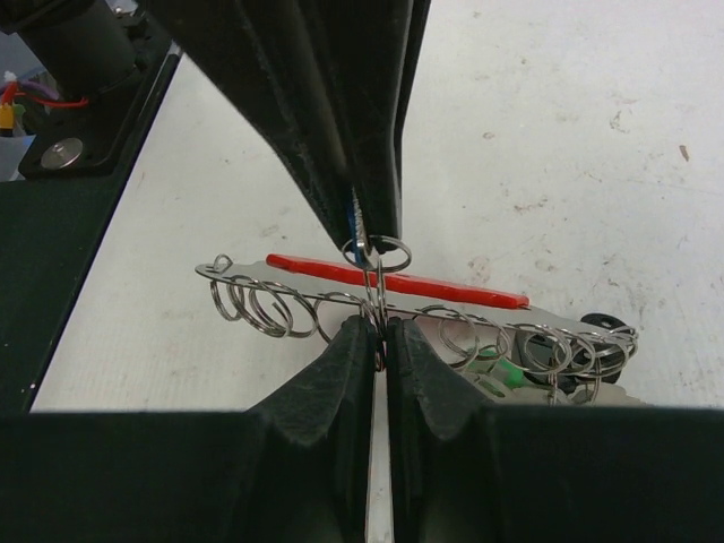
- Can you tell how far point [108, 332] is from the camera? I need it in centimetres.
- 27.0 centimetres.
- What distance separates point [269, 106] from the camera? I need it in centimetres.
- Roughly 8.7 centimetres.
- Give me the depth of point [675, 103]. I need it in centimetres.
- It's roughly 28.5 centimetres from the lens.
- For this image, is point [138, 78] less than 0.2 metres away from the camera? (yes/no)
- no
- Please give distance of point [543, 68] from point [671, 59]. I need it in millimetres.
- That's roughly 82 millimetres.
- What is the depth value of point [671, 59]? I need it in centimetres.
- I'd say 30.7 centimetres.
